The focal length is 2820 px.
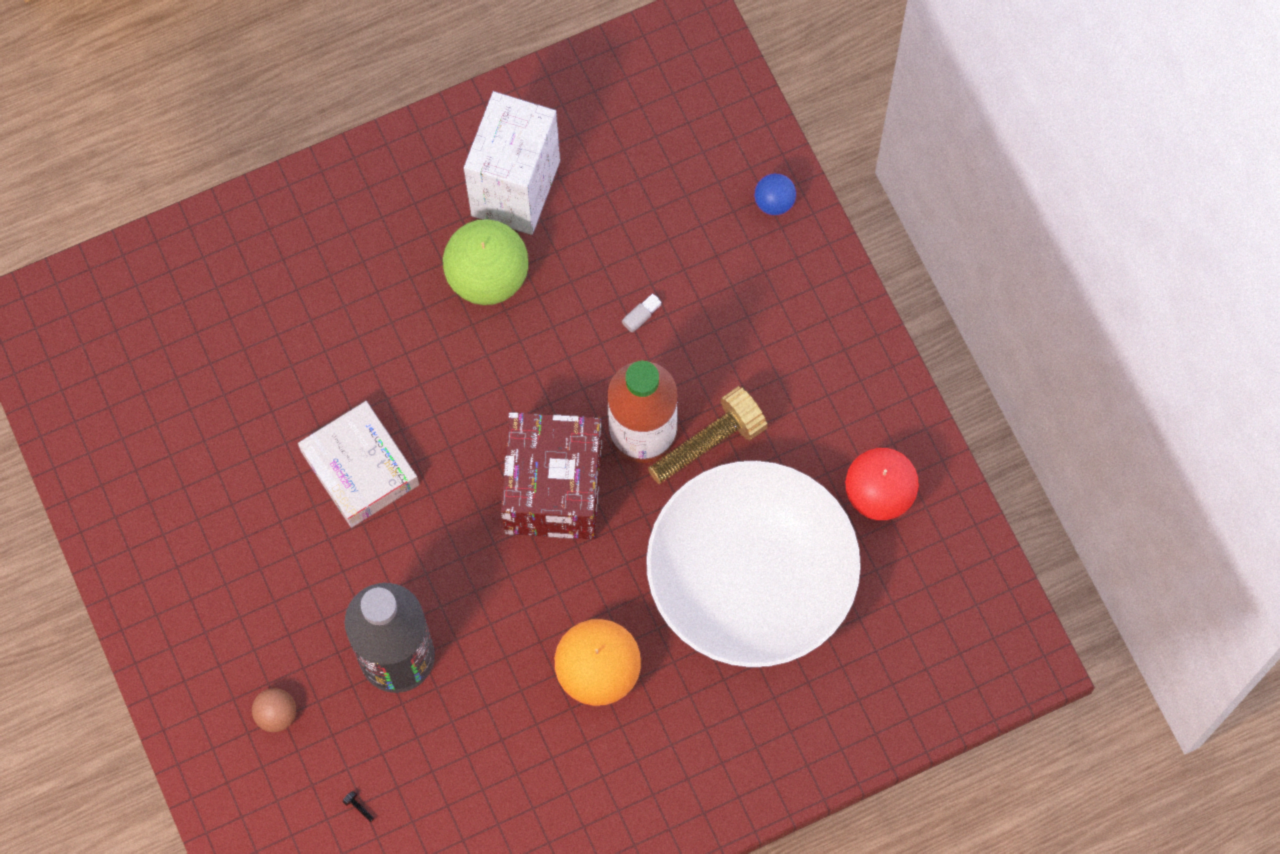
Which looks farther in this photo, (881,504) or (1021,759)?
(1021,759)

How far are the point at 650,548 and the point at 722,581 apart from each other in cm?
8.3

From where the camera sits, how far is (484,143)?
2.622 meters

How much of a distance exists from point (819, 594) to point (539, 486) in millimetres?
278

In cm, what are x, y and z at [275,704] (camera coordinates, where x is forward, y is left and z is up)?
(253.7, 32.8, -25.0)

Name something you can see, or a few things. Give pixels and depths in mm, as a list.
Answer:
- box (512, 162): 2616 mm
- bolt (358, 806): 2538 mm

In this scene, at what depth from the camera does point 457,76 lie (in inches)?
141.94

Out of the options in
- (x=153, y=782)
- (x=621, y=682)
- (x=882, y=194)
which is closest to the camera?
(x=621, y=682)

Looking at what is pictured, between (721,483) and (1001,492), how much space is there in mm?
898

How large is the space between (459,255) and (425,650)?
382 millimetres

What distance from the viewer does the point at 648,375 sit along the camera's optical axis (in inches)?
98.80

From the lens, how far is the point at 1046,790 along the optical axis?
3314mm

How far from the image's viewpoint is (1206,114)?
2.406m

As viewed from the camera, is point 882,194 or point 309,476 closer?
point 309,476

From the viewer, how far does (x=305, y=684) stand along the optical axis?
101.71 inches

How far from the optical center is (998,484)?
3432 mm

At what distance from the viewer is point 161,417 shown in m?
2.665

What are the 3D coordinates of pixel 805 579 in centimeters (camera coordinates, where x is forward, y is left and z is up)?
(260.7, -15.3, -14.1)
